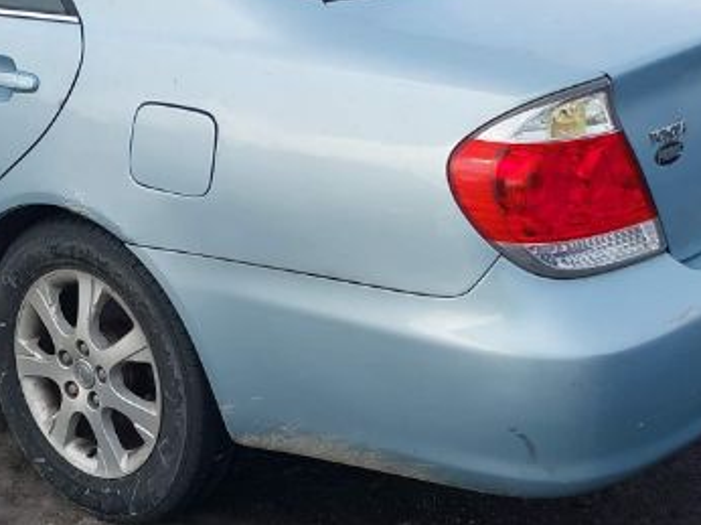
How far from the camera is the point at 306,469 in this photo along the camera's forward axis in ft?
11.5

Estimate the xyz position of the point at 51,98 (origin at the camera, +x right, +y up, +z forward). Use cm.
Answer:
(-65, 35, 297)

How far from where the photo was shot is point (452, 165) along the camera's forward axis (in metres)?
2.51

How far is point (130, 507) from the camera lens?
123 inches

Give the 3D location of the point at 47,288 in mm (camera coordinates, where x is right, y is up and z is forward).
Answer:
(-686, -61, 3128)

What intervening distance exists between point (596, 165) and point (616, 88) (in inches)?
5.9

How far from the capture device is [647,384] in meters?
2.61

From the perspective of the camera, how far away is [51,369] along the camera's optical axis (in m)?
3.20

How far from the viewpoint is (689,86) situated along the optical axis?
275cm

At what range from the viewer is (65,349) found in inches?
124

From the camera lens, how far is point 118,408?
310 centimetres

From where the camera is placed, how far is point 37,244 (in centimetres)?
308

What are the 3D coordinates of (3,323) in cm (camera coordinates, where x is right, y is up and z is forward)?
(-81, -14, 323)

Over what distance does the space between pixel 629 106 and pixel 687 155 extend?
0.20m

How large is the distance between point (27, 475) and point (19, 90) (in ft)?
3.29

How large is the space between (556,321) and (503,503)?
0.98m
